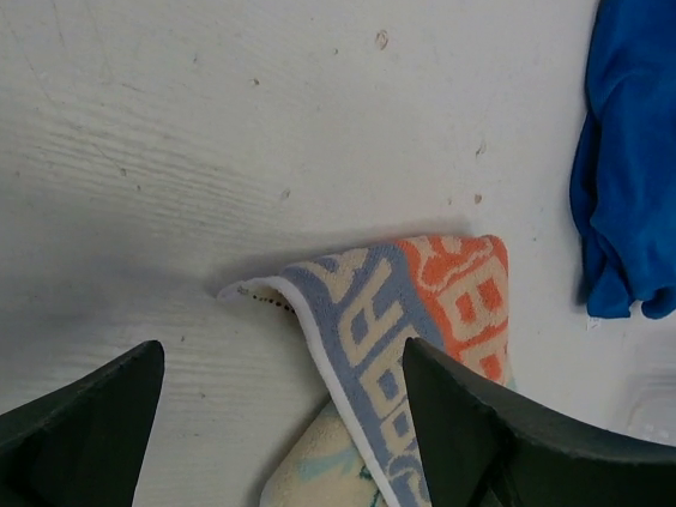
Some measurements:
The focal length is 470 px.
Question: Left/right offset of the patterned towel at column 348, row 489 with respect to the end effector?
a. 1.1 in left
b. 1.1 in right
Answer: b.

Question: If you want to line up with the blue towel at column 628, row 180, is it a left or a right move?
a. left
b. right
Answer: b.

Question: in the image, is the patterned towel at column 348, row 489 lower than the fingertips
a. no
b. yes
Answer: b.

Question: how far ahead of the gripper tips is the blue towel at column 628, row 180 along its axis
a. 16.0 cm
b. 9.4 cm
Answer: a.

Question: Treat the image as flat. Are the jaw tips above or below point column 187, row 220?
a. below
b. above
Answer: a.

